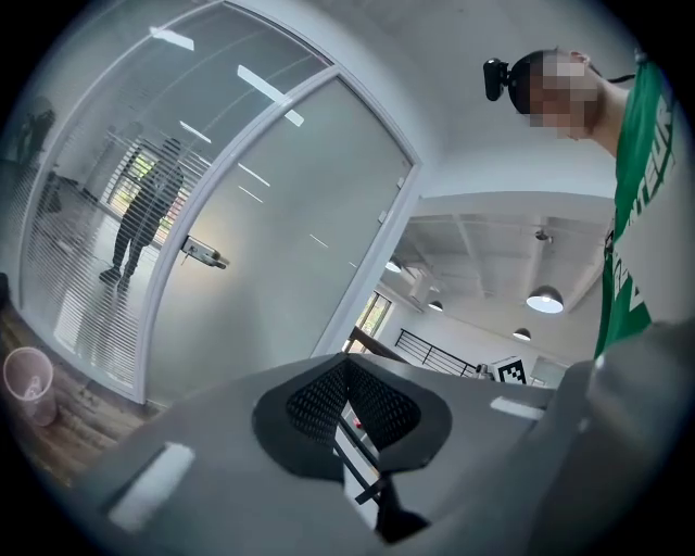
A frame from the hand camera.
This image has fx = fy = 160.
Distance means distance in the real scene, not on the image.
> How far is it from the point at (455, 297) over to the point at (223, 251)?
7.066 metres
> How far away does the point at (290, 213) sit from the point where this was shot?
0.744 metres
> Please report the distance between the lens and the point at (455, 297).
5.707 metres
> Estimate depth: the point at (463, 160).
1.070 metres
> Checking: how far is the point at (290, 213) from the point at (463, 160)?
1.496 metres
